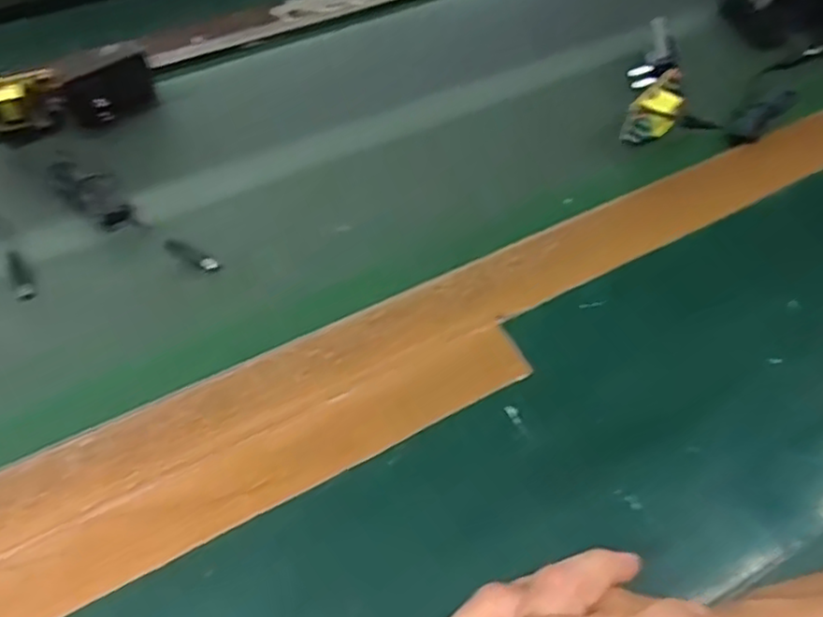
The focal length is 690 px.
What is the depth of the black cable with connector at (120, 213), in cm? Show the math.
Edge pixels: (54, 161), (210, 272)
Real span ≈ 13.0 cm
Span in pixels = √((210 − 54)² + (272 − 161)²) = 191 px
Depth = focal length × real span ÷ span in pixels = 690 × 13.0 ÷ 191 = 47.0 cm
